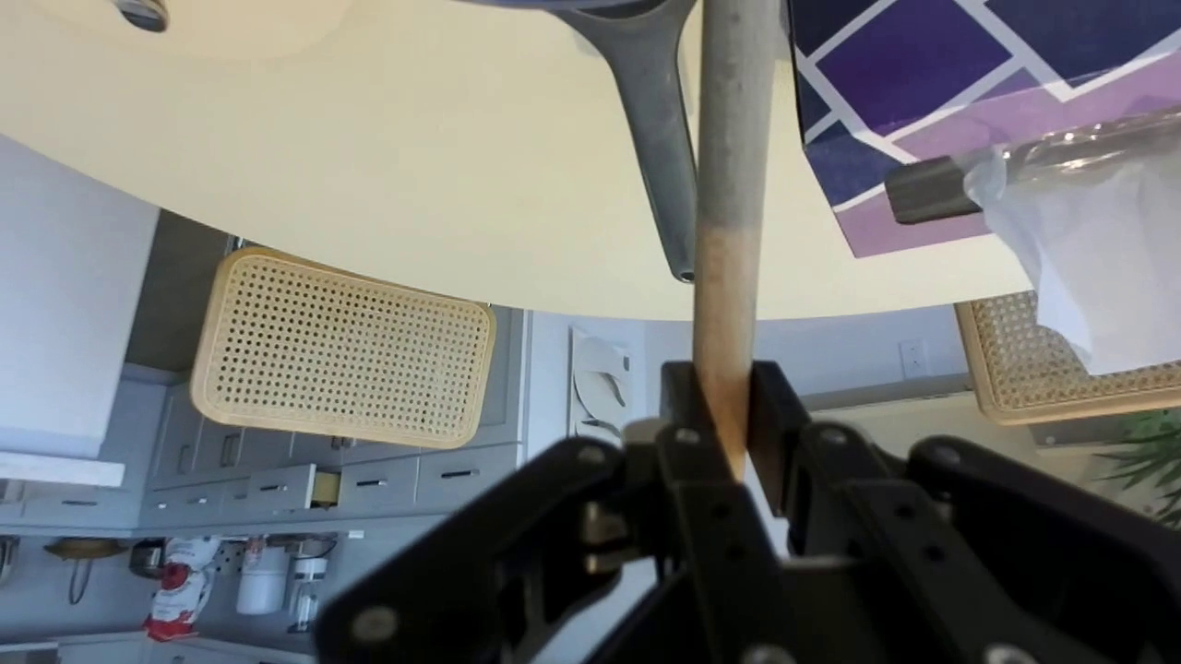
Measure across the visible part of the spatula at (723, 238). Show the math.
True span ≈ 1.4 cm
Edge pixels: (696, 238), (761, 240)
Span in the image = √((761 - 696)² + (240 - 238)²) = 65 px
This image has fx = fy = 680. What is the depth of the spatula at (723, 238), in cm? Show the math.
Distance = focal length × true span / span in the image = 680 × 1.4 / 65 = 14.6 cm
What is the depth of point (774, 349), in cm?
222.8
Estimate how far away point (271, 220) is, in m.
0.595
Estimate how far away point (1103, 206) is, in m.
0.281
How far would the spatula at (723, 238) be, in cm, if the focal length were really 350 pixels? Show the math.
Distance = focal length × true span / span in the image = 350 × 1.4 / 65 = 7.5 cm
